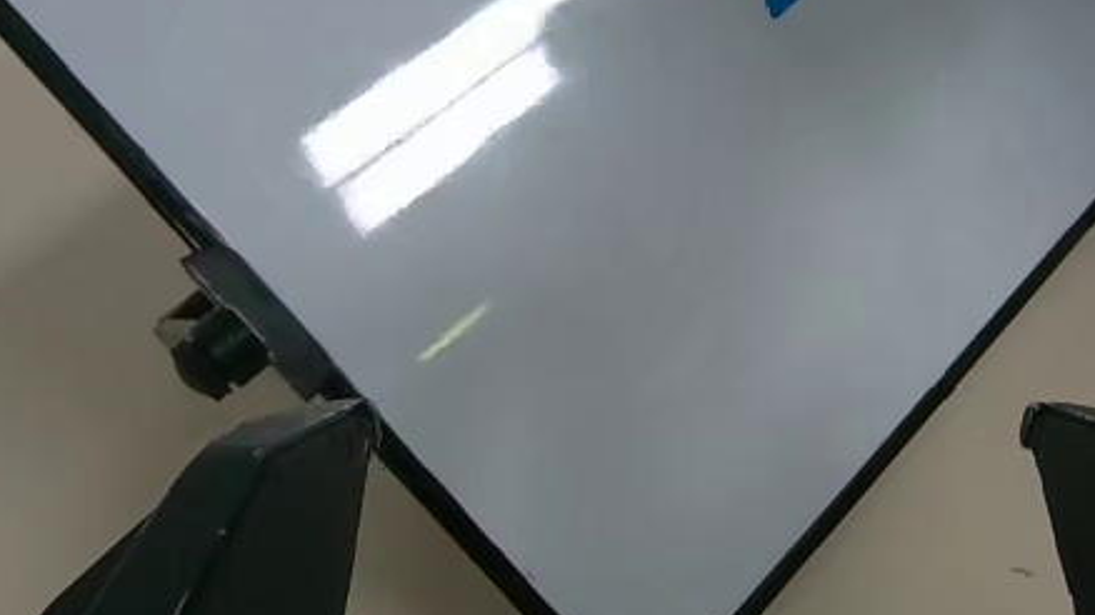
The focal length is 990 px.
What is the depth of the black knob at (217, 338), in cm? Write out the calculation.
Physical size: about 1.1 cm
Edges: (178, 374), (239, 319)
Size in pixels = sqrt((239 - 178)^2 + (374 - 319)^2) = 82 px
Distance from the camera = focal length * physical size / size in pixels = 990 * 1.1 / 82 = 13.3 cm
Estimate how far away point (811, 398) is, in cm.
17.1
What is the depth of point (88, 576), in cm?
6.5
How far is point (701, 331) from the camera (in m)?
0.164
